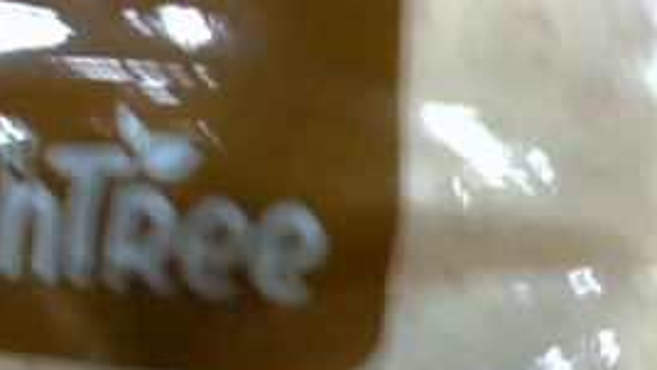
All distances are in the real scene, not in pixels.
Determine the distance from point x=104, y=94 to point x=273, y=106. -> about 0.024m
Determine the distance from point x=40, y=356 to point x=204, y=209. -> about 0.037m
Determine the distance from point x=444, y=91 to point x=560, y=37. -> about 0.013m
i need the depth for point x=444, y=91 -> about 0.087m
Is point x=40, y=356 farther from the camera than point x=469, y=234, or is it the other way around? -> point x=40, y=356
